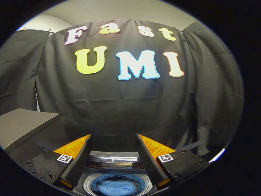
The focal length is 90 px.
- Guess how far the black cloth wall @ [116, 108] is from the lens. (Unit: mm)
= 746
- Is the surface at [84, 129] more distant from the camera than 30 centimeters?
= Yes
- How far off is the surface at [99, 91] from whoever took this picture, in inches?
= 28.8
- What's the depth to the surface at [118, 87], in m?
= 0.739
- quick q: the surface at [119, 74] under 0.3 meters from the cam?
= No
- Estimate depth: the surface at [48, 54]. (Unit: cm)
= 52.9
